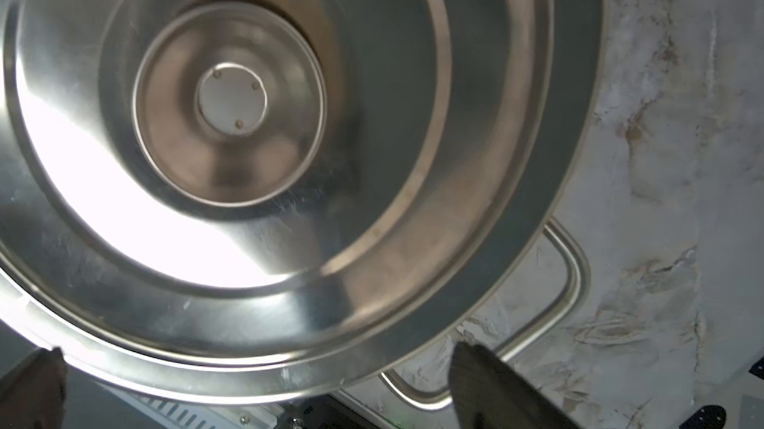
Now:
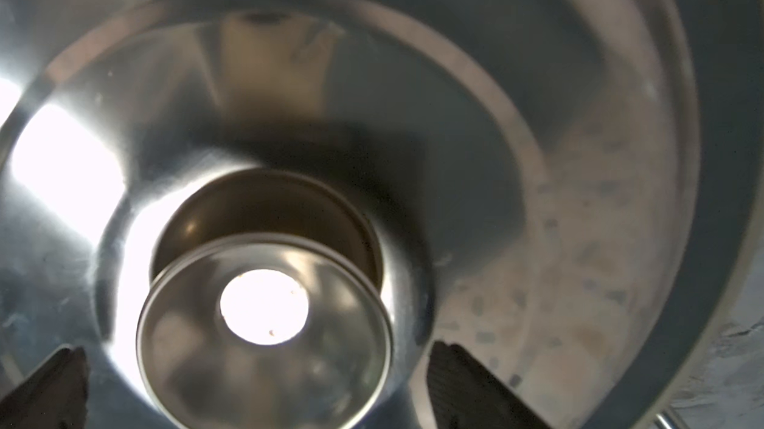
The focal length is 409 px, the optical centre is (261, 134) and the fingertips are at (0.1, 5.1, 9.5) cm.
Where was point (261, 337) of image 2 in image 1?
[229, 127]
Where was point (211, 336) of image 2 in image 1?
[191, 120]
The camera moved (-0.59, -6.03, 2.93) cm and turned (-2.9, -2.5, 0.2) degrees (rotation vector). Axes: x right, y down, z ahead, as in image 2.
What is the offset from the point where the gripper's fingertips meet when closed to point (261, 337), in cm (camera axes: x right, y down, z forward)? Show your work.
Same point in image 1: (229, 127)
Lens distortion: small
With the camera's turn undone = (229, 127) rotated by (2.9, 2.5, -0.2) degrees = (247, 106)
Parallax in y = 106 − 337 = -231 px
Pixels from centre = 106 − 134 = -28 px
Depth = (focal length × move down − pixels from centre × move ahead) / parallax = (409 × (-6.03) − (-28) × 2.93) / (-231) = (-2466.27 − (-82.04)) / (-231) = -2384.23 / (-231) = 10.3 cm
Right of the camera ≈ 0.0 cm
Down from the camera ≈ 4.8 cm
Offset = (right, down, depth) − fingertips = (0.0, 4.8, 10.3) − (0.1, 5.1, 9.5) = (-0.1, -0.3, 0.8) cm
Between the fingers? maybe
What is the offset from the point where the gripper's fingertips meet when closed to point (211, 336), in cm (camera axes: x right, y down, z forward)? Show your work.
Same point in image 1: (191, 120)
Lens distortion: small
With the camera's turn undone = (191, 120) rotated by (2.9, 2.5, -0.2) degrees = (209, 100)
Parallax in y = 100 − 336 = -236 px
Pixels from centre = 100 − 134 = -34 px
Depth = (focal length × move down − pixels from centre × move ahead) / parallax = (409 × (-6.03) − (-34) × 2.93) / (-236) = (-2466.27 − (-99.62)) / (-236) = -2366.65 / (-236) = 10.0 cm
Right of the camera ≈ -1.2 cm
Down from the camera ≈ 4.6 cm
Offset = (right, down, depth) − fingertips = (-1.2, 4.6, 10.0) − (0.1, 5.1, 9.5) = (-1.3, -0.5, 0.5) cm
Between the fingers? maybe
